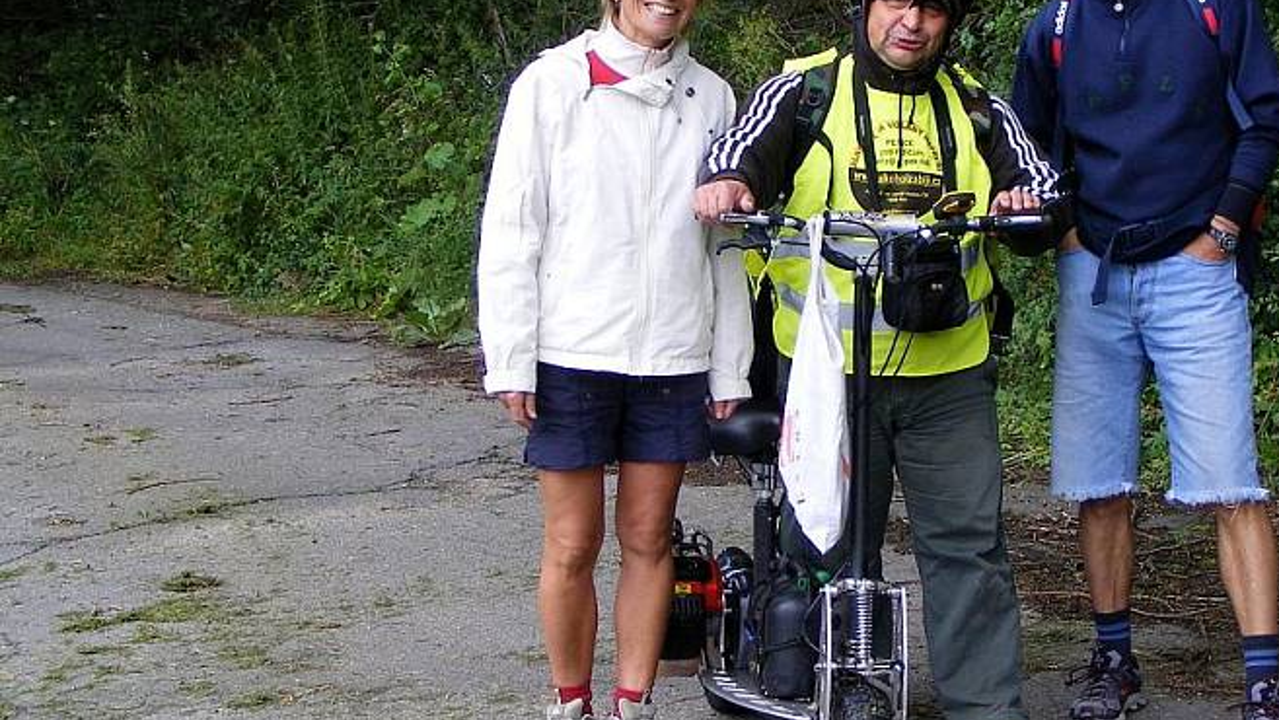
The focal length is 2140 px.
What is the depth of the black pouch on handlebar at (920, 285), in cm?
482.8
